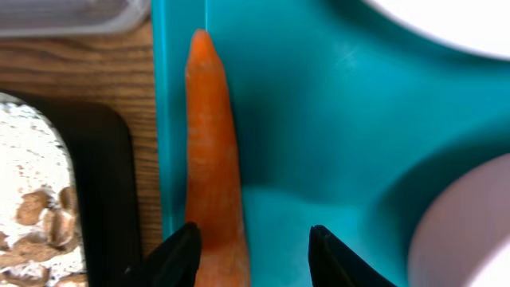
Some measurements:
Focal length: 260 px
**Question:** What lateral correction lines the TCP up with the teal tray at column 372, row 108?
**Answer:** right 4.7 centimeters

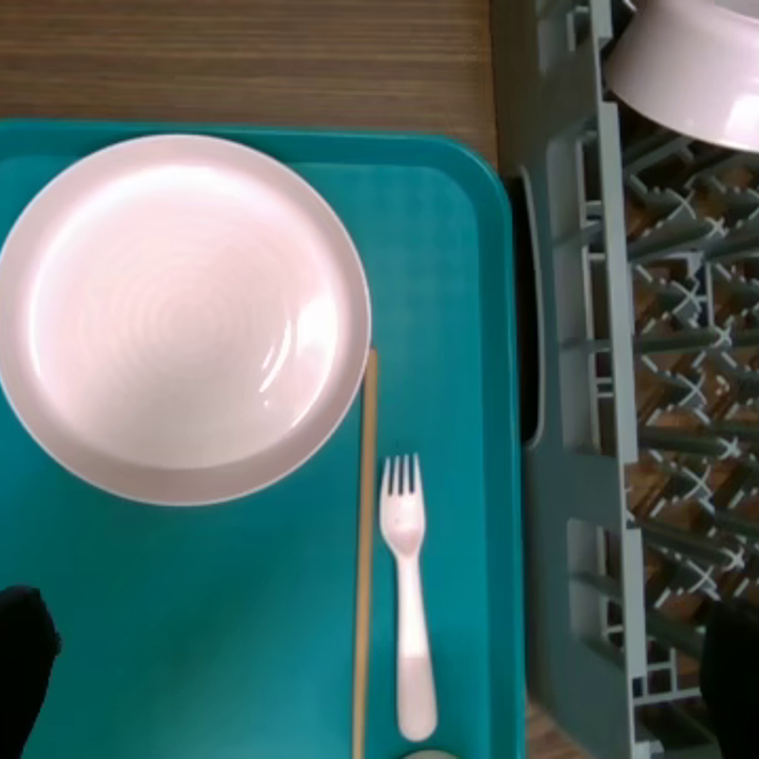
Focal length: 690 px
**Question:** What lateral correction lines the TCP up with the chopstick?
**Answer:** left 0.5 centimeters

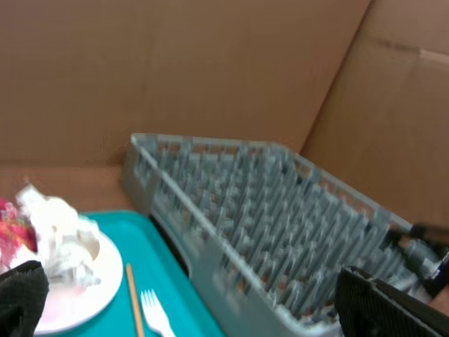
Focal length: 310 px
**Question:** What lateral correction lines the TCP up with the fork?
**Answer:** left 4.3 centimeters

